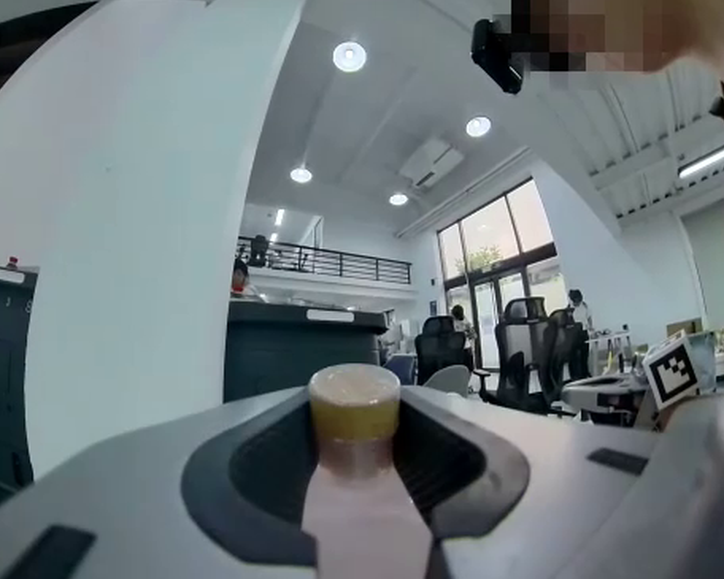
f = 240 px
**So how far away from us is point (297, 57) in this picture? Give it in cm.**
275.2 cm.

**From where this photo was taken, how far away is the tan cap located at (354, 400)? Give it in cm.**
8.7 cm.

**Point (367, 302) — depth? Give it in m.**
6.480 m.

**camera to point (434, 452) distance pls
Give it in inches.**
2.9 in.

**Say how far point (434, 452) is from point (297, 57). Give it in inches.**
185.0 in.

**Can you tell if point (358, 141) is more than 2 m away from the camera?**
Yes.

